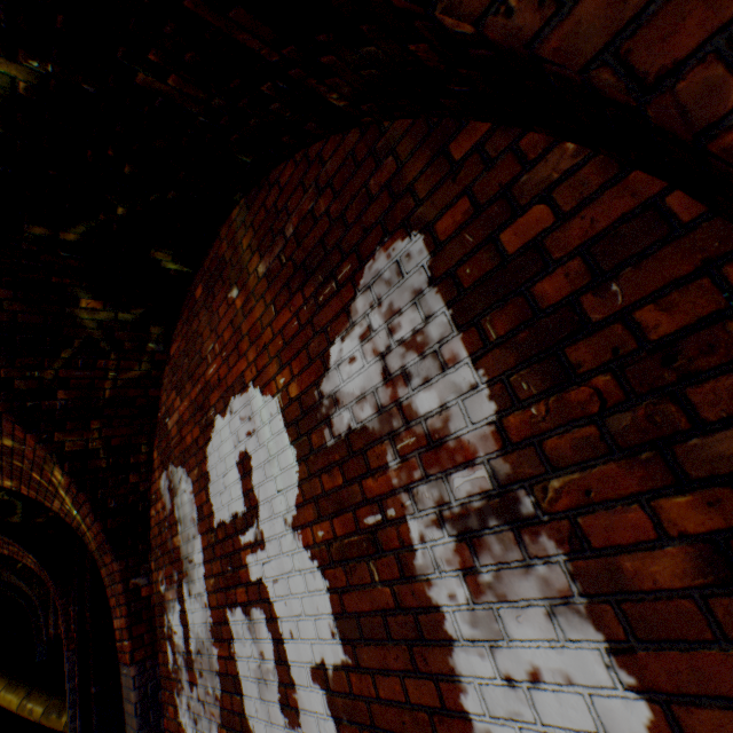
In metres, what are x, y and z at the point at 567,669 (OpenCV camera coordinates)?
(0.48, 0.72, 0.88)

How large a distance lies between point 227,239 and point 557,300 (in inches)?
82.9

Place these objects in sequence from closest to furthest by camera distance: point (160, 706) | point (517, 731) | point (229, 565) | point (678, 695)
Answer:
1. point (678, 695)
2. point (517, 731)
3. point (229, 565)
4. point (160, 706)

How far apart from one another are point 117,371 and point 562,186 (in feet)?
11.1

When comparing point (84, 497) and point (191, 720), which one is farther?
point (84, 497)

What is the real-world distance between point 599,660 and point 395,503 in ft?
2.12

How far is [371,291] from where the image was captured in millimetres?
1391

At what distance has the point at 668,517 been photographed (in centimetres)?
75

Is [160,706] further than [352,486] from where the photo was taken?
Yes

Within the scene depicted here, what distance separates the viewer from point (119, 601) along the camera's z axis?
3252 mm

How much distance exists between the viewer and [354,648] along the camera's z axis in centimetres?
141

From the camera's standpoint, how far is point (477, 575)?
1.05 meters

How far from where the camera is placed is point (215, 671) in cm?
234

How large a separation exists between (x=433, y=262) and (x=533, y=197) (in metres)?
0.33

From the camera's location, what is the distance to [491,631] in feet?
3.33

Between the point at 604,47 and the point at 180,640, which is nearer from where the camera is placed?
the point at 604,47

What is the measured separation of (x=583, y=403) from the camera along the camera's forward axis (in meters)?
0.86

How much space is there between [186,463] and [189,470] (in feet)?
0.29

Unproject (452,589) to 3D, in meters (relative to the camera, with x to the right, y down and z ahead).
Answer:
(0.26, 0.67, 1.11)

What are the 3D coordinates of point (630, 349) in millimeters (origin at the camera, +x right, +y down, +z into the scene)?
(577, -36, 801)

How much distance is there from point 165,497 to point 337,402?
2.53 metres

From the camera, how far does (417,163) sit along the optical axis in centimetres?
125

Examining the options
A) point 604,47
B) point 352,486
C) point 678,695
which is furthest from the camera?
point 352,486
